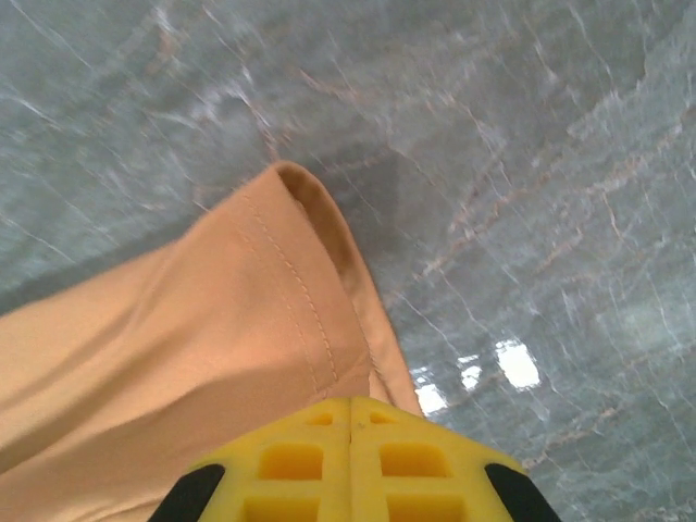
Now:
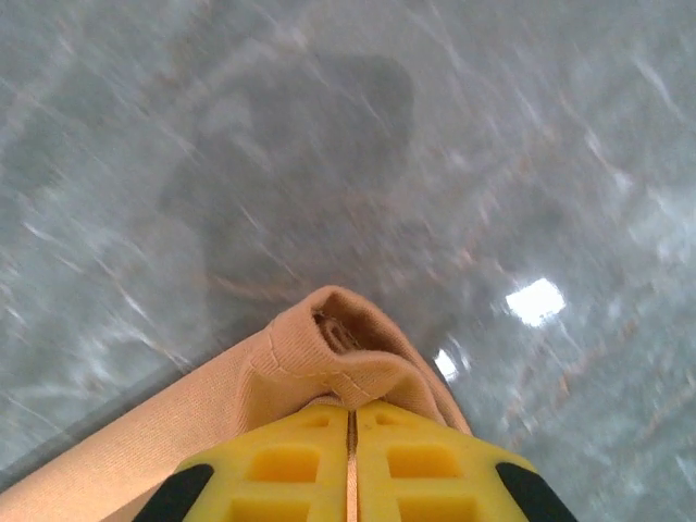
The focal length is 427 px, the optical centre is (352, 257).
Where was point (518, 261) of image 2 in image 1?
[481, 111]
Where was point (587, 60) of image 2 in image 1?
out of view
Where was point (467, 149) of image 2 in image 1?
[464, 31]
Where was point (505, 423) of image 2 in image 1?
[452, 228]
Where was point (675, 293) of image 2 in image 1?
[577, 162]
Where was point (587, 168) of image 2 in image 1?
[533, 62]
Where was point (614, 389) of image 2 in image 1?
[529, 224]
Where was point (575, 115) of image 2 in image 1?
[531, 28]
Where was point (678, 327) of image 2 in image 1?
[575, 189]
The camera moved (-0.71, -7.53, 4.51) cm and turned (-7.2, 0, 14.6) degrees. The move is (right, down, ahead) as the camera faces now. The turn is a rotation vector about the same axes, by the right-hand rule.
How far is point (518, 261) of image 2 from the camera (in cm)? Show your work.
In image 1: (481, 111)
Lens distortion: small
With the camera's turn undone = (481, 111) rotated by (7.2, 0, -14.6) degrees = (438, 18)
Parallax in y = 18 - 261 = -243 px
Pixels from centre = 18 - 257 = -239 px
Depth = (focal length × move down - pixels from centre × move ahead) / parallax = (427 × (-7.53) - (-239) × 4.51) / (-243) = (-3215.31 - (-1077.89)) / (-243) = -2137.42 / (-243) = 8.8 cm
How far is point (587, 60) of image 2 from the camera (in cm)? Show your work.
In image 1: out of view, so can't triangulate
Depth by eye ≈ 7.6 cm
